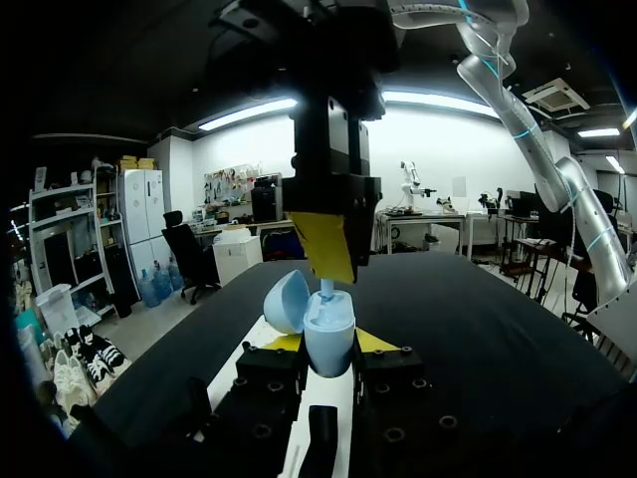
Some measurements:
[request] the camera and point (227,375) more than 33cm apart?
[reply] No.
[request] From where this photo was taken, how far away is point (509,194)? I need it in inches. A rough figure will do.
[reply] 99in.
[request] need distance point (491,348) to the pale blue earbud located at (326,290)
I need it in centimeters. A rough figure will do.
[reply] 26cm.
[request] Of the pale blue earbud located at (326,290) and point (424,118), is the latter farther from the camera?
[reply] Yes.
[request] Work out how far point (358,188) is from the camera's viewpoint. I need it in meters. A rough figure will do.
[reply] 0.07m.
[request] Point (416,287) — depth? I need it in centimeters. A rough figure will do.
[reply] 42cm.
